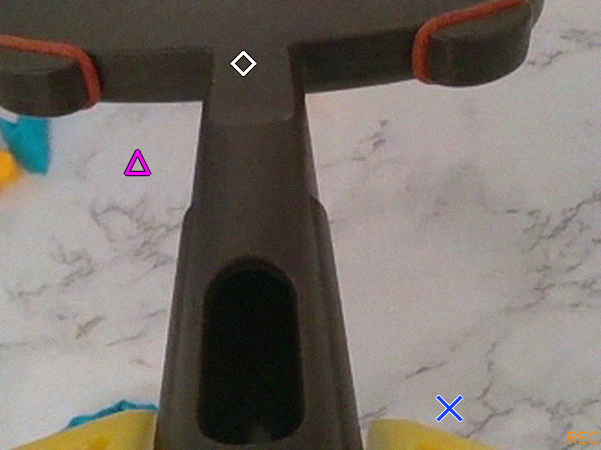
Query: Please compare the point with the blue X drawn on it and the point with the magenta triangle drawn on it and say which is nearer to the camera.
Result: the point with the blue X drawn on it
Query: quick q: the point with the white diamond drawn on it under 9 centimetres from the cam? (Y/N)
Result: N
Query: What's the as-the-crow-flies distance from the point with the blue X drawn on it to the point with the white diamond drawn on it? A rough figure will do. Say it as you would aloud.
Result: sixteen centimetres
